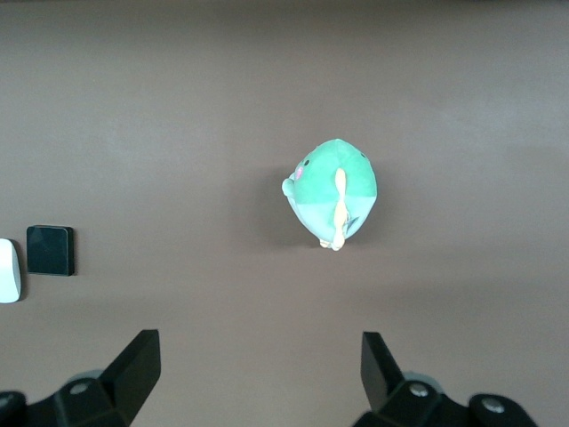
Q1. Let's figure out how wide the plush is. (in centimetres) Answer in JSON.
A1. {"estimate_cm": 11.8}

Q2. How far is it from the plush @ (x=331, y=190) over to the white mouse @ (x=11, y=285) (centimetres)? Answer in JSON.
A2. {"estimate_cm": 57.1}

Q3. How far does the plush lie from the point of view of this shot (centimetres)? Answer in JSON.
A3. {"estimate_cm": 40.8}

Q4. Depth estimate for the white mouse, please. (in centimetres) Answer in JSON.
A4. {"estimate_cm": 58.2}

